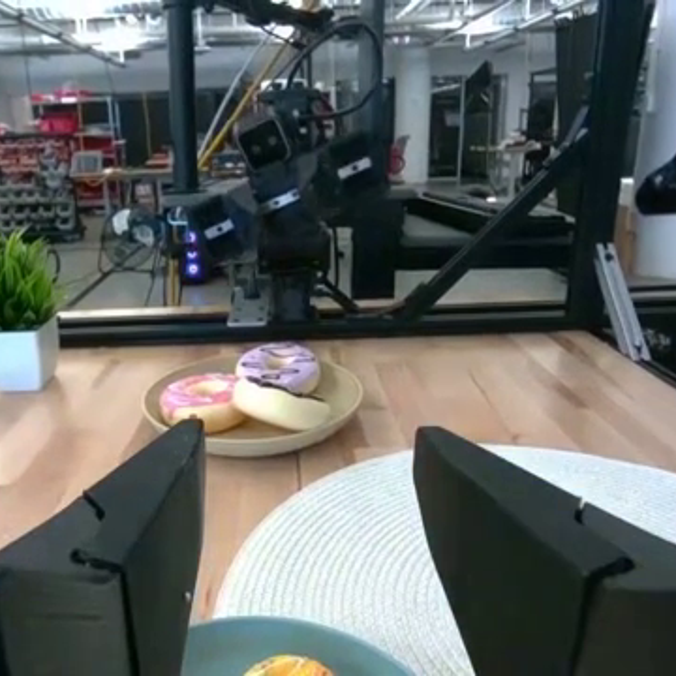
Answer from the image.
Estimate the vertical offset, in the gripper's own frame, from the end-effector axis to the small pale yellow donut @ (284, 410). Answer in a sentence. Shift 6 in down.
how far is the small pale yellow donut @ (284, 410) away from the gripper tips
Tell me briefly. 14 in from the fingertips.
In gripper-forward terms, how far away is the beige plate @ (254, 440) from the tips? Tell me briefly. Around 12 in to go.
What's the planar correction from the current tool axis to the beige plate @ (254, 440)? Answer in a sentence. Shift 1 in left and 7 in down.
